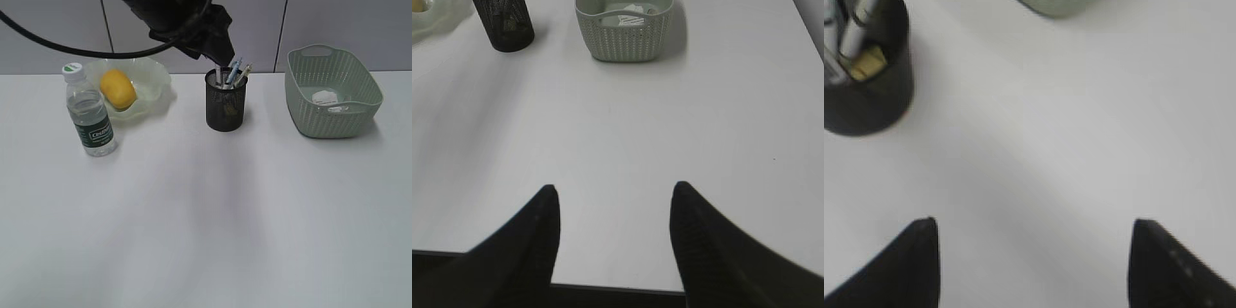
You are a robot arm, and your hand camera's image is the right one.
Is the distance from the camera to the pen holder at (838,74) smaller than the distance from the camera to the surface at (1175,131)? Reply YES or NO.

YES

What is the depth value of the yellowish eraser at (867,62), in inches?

12.6 in

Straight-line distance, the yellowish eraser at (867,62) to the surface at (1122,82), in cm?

20.0 cm

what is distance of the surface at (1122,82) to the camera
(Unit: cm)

39.3 cm

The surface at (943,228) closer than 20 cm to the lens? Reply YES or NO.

NO

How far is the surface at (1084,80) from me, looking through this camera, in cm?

38.6 cm

